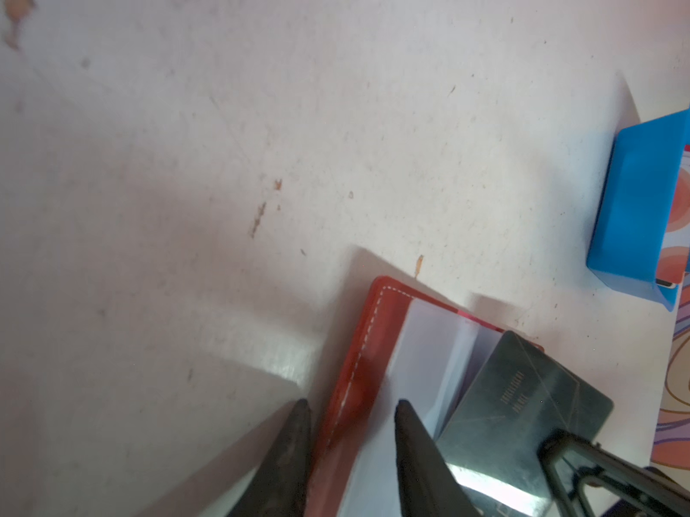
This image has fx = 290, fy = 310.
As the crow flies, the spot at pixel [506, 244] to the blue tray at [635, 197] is 0.140 meters.
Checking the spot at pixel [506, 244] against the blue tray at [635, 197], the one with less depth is the spot at pixel [506, 244].
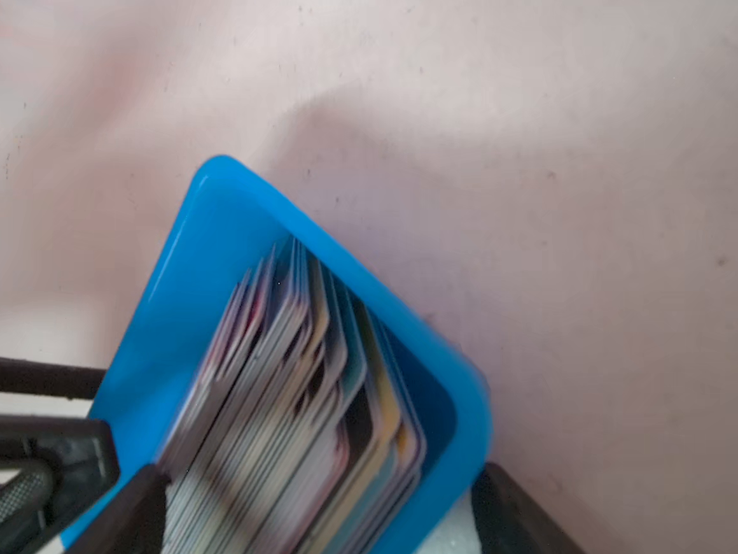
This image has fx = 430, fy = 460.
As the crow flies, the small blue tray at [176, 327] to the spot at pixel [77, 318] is 0.128 meters.
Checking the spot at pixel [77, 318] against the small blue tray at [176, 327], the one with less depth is the small blue tray at [176, 327].
